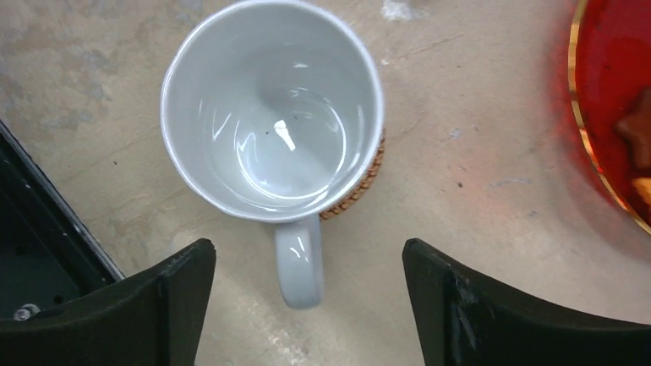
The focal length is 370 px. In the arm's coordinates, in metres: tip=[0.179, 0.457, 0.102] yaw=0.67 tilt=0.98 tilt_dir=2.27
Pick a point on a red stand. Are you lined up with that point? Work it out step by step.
Red stand: at (625, 94)
Where the gripper would land if it went straight down: (309, 246)
Gap right in the picture: about 0.190 m
Gap up in the picture: about 0.092 m
Picture right, in the arm's axes = (cos(yaw), sin(yaw)) = (cos(0.67), sin(0.67)) = (0.784, 0.621)
Picture up, in the arm's axes = (-sin(yaw), cos(yaw)) = (-0.621, 0.784)
Move = gap right * picture right + gap up * picture up = 0.190 * (0.784, 0.621) + 0.092 * (-0.621, 0.784) = (0.092, 0.190) m
Goal = tip + move = (0.179, 0.457) + (0.092, 0.190) = (0.271, 0.647) m
Distance to move = sqrt(0.092^2 + 0.190^2) = 0.211 m
Lined up (within 0.02 m)? 0.211 >= 0.02, so no
